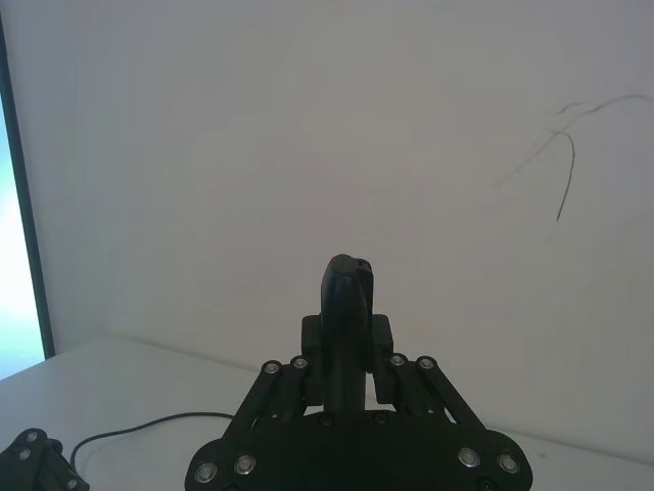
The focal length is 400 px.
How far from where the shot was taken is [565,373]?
0.528 metres

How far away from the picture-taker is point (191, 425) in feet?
1.813

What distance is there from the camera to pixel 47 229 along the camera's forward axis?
82.7cm

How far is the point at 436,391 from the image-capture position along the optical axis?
0.135 meters

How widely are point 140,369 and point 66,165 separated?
1.364ft

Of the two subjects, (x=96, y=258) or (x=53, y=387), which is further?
(x=96, y=258)

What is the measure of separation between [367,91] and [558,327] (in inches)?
15.62

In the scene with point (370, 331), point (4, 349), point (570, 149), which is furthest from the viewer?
point (4, 349)

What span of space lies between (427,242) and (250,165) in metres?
0.290

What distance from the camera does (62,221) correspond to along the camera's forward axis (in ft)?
2.633

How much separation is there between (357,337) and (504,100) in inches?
17.09

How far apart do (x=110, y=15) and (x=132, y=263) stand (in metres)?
0.422

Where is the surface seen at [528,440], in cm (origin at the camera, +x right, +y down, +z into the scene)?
(27.3, 26.6, 54.2)

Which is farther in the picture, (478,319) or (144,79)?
(144,79)

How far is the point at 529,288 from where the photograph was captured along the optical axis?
1.697ft

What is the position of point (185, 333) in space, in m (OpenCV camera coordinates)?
(-0.271, 0.167, 0.755)

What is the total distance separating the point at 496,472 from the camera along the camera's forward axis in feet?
0.313

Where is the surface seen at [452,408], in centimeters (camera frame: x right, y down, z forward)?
(3.9, 5.1, 12.5)

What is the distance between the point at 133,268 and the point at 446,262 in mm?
573

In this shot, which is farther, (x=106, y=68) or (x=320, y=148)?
(x=106, y=68)

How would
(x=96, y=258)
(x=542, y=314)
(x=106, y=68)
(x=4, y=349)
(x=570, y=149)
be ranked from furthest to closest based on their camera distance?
(x=4, y=349)
(x=96, y=258)
(x=106, y=68)
(x=542, y=314)
(x=570, y=149)

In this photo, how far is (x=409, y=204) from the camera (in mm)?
546

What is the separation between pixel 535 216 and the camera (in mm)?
495
